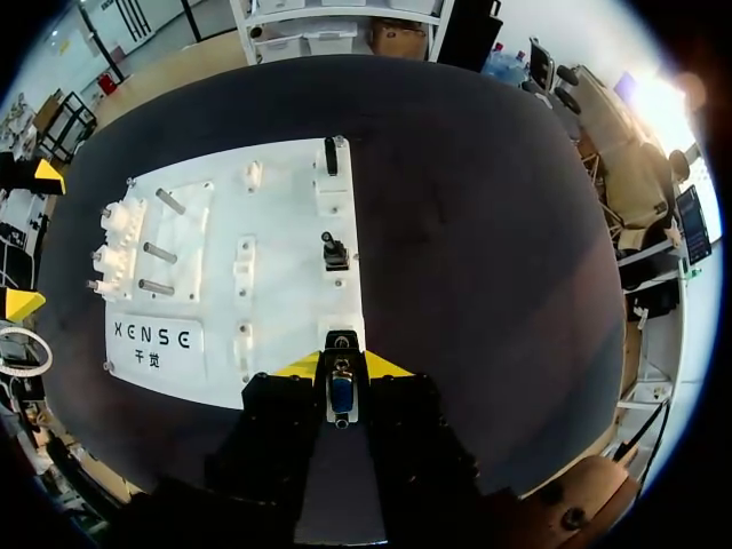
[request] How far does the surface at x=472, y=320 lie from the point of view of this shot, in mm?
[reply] 190 mm.
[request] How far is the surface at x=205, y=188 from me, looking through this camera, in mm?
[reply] 202 mm.
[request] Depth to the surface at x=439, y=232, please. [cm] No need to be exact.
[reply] 21 cm.
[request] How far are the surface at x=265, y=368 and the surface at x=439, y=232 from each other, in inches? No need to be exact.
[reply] 7 in.
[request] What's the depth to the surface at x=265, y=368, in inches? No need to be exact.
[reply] 7 in.
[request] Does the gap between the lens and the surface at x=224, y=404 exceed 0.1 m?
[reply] Yes.
